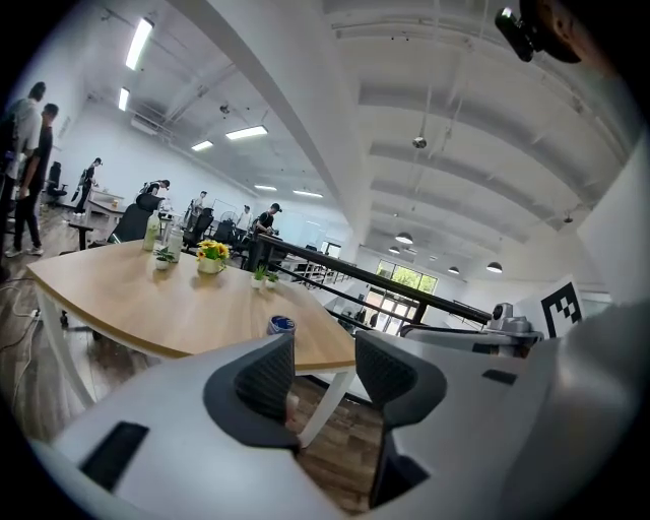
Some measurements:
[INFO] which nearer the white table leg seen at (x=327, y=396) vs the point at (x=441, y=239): white table leg seen at (x=327, y=396)
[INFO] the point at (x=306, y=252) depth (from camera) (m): 1.27
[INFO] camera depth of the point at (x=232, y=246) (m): 4.10
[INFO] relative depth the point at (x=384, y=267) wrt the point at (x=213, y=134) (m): 2.95
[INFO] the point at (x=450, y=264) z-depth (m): 5.39
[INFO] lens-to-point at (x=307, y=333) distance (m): 0.51
